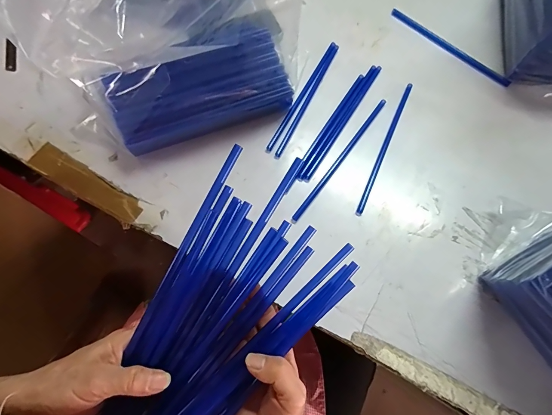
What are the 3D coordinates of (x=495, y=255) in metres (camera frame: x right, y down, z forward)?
(0.281, 0.061, 0.399)

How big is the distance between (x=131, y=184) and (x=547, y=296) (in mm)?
485

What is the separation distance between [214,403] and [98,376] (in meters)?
0.097

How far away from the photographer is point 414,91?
504mm

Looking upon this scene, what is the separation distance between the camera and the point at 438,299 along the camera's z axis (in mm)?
372

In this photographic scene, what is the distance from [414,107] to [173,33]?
404 millimetres

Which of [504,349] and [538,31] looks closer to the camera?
[504,349]

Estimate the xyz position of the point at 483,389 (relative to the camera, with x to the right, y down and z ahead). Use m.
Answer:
(0.222, 0.195, 0.335)

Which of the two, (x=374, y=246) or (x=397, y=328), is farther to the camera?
(x=374, y=246)

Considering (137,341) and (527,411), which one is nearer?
(137,341)

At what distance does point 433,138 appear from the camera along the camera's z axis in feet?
1.540

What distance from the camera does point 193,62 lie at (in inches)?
17.06

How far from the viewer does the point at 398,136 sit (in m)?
0.474

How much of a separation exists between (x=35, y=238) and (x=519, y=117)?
824 mm

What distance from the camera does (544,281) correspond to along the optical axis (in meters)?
0.273

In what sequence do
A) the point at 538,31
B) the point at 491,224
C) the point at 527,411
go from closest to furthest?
1. the point at 527,411
2. the point at 491,224
3. the point at 538,31

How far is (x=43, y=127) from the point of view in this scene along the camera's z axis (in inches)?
19.01

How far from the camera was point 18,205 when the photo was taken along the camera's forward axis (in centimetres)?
47.5

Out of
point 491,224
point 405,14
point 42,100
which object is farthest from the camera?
point 405,14

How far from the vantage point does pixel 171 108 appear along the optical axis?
16.77 inches

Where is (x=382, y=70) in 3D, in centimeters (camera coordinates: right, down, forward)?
(17.8, -22.9, 52.2)

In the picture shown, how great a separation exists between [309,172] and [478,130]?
26.4 centimetres

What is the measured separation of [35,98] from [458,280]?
68.5 cm
